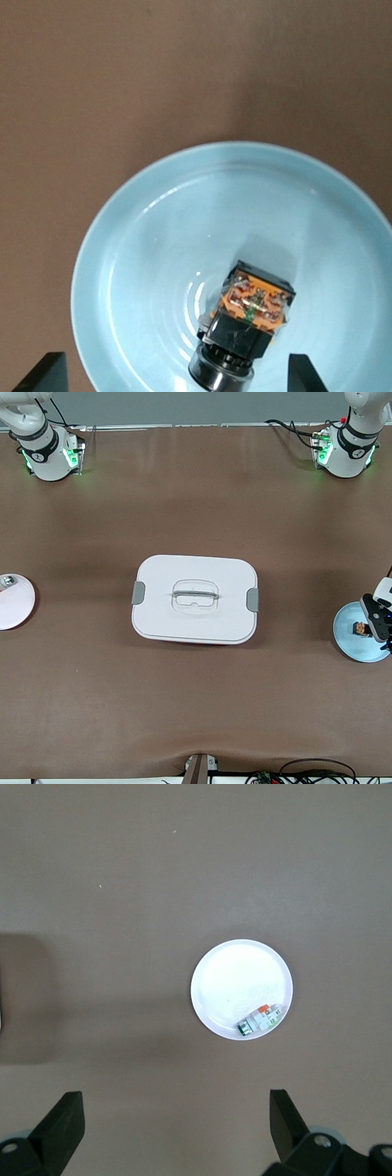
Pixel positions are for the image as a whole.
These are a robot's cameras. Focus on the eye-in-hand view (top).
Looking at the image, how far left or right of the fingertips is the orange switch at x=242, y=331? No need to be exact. right 31 millimetres
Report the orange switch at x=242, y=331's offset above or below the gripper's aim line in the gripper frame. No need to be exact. up 10 millimetres
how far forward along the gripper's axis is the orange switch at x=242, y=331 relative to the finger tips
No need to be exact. ~28 millimetres
